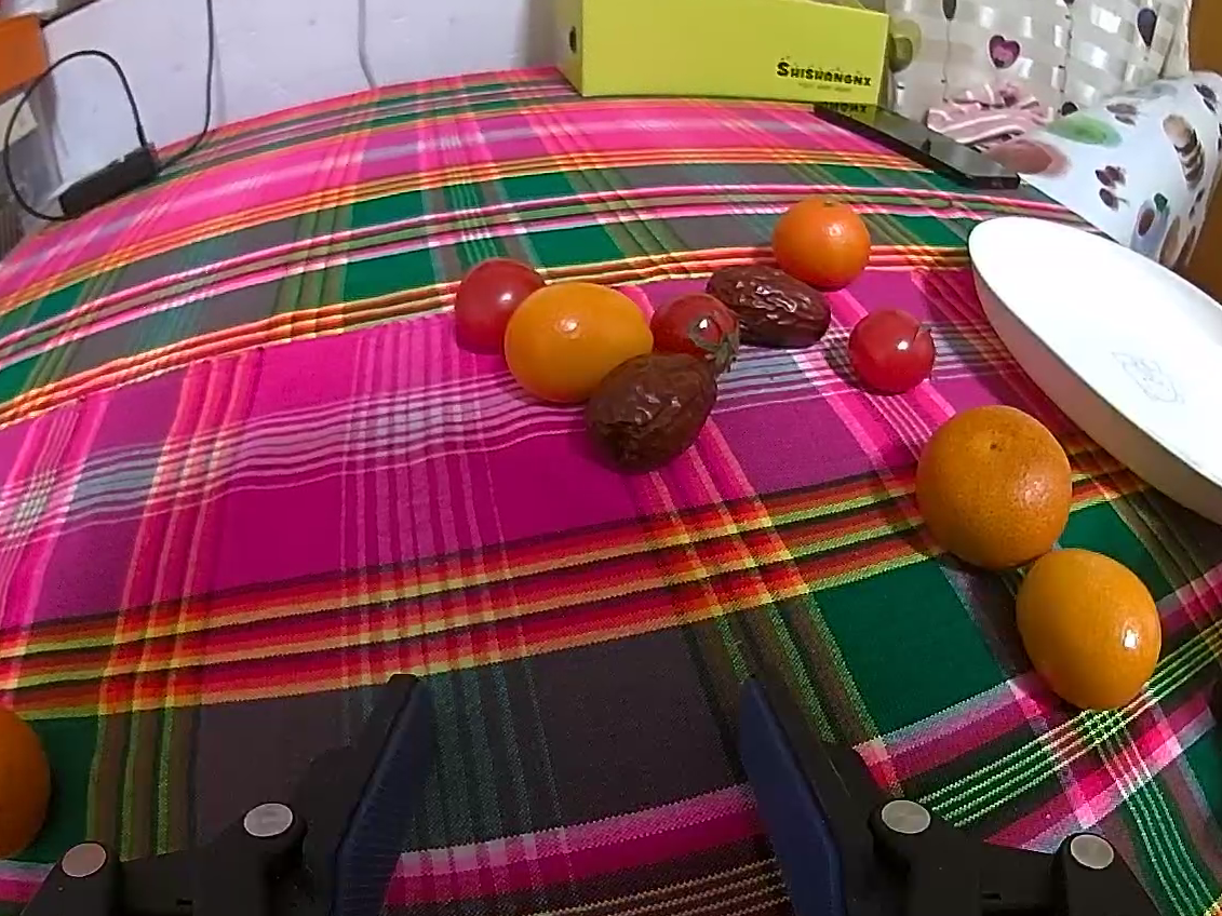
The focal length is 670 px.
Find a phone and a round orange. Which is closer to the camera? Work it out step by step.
Phone: pixel (869, 120), depth ≈ 40.0 cm
Round orange: pixel (569, 335), depth ≈ 16.6 cm
Compare the depths: 16.6 < 40.0
Closer: round orange
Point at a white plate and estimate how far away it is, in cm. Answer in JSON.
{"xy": [1073, 339], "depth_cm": 20.7}
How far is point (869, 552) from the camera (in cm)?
14.9
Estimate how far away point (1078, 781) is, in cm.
10.5
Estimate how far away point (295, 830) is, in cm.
7.2
